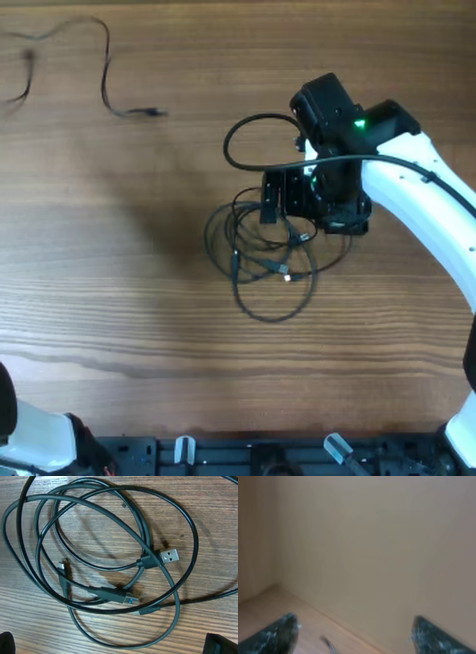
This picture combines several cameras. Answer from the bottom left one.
Looking at the image, is the silver USB plug at (x=169, y=557) situated on the gripper's left or right?
Answer: right
In the gripper frame, where vertically is the silver USB plug at (x=169, y=557) compared with the gripper's line of pointing?
Answer: up 1.2 centimeters
Tell me whether the jaws would still fall short of the silver USB plug at (x=169, y=557) once pushed 4.5 centimeters along their axis.
Answer: yes
